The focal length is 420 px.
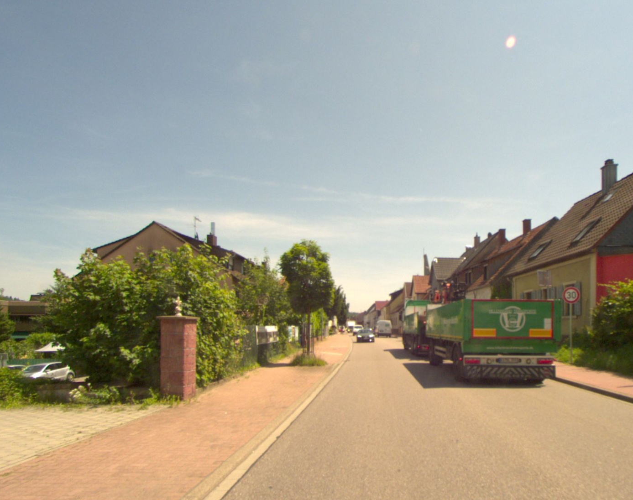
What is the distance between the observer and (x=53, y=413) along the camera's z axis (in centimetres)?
864

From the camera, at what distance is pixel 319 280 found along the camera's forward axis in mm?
16232

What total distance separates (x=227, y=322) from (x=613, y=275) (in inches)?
610

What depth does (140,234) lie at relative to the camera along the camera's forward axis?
123 feet

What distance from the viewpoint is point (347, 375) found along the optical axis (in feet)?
45.7

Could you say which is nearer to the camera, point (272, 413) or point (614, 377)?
point (272, 413)

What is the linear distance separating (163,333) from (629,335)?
1300 cm

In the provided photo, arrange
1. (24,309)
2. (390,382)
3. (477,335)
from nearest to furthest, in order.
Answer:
(477,335) → (390,382) → (24,309)

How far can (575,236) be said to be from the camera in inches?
802

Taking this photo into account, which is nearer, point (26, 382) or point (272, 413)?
point (272, 413)

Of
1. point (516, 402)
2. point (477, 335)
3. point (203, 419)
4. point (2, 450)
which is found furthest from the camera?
point (477, 335)

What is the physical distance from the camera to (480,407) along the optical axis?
7.70m

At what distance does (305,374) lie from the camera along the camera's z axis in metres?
14.4

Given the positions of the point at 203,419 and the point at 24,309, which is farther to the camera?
the point at 24,309

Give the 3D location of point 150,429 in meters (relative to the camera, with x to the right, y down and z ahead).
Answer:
(-2.68, 2.95, 6.82)

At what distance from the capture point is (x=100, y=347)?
9458 millimetres

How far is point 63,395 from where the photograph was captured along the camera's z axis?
9.28 meters

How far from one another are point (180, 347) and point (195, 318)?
59.0 inches

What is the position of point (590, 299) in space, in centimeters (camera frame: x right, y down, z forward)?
(1230, 209, 1702)

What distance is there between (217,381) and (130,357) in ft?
8.51

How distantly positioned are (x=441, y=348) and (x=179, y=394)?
8831 mm

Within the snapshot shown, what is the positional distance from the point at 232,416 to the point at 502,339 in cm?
609

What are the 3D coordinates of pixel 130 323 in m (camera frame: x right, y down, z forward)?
(-3.78, 1.60, 9.14)
